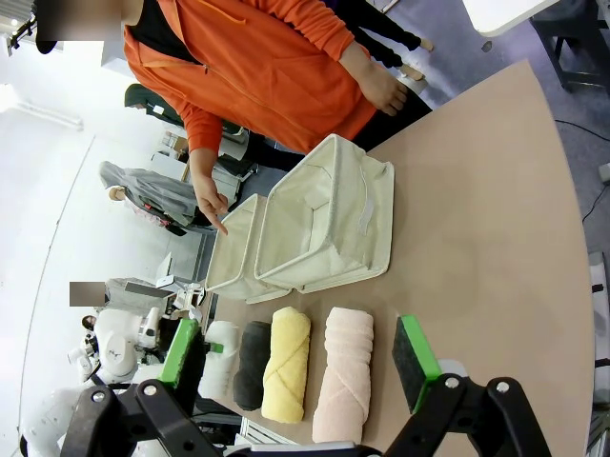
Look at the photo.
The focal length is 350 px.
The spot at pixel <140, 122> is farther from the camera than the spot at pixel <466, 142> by 12.0 feet.
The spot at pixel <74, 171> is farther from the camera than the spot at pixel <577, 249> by 12.5 feet.
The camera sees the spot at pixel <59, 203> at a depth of 13.0 feet.
